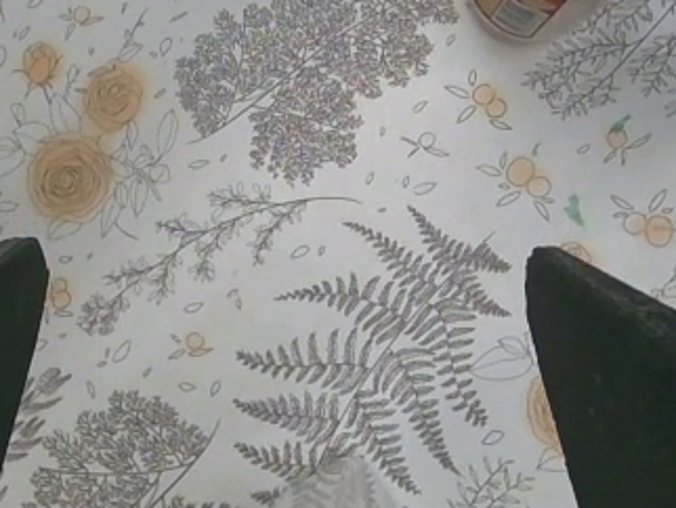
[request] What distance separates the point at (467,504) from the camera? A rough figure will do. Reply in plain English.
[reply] From the lens, the point at (467,504) is about 35 cm away.
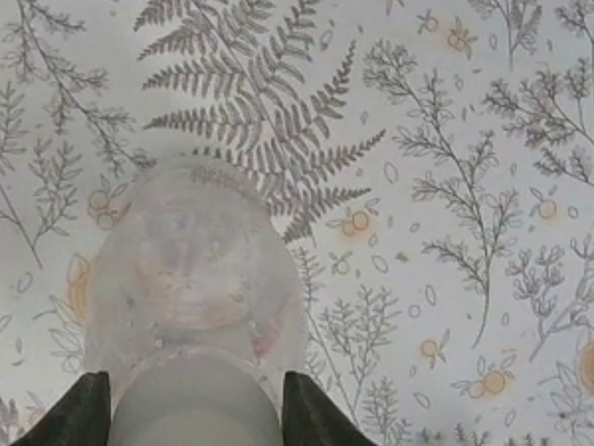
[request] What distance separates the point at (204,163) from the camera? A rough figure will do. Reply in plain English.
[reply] From the lens, the point at (204,163) is about 36 cm away.
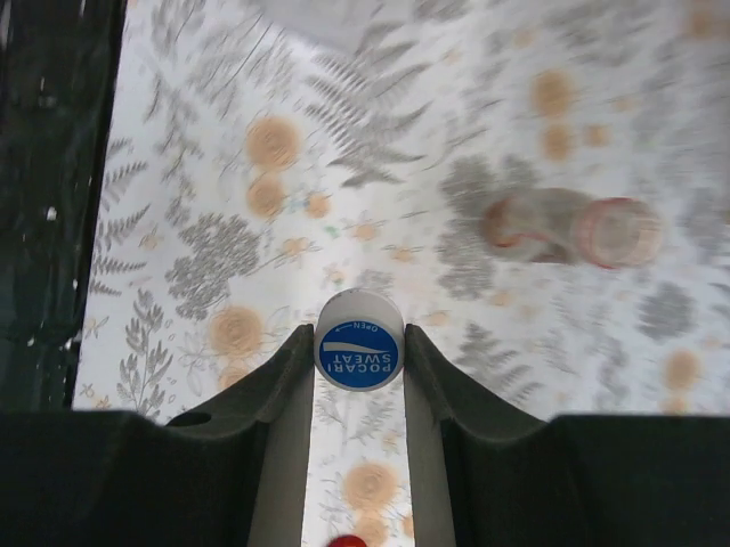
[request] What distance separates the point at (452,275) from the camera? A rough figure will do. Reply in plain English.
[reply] From the lens, the point at (452,275) is about 38 cm away.
